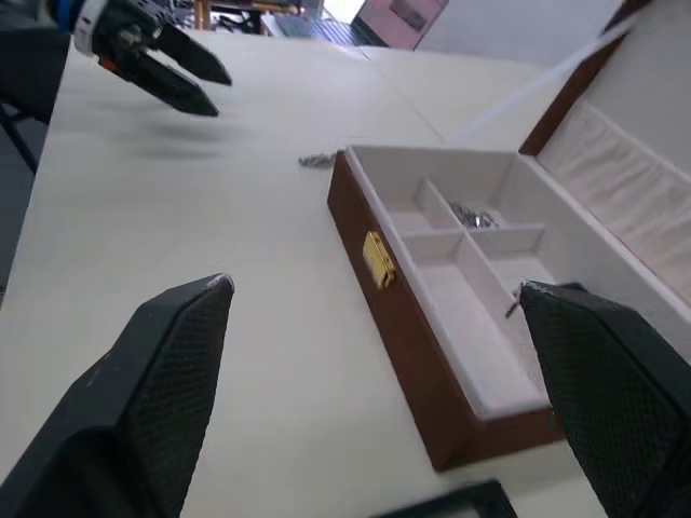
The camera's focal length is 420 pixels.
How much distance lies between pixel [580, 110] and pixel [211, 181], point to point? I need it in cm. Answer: 31.2 cm.
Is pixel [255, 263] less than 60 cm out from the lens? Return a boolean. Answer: True
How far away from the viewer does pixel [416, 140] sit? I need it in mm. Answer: 486 mm.
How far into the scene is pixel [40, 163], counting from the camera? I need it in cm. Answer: 32.1 cm.
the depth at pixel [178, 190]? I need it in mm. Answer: 332 mm.
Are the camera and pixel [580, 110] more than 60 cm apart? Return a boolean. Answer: False
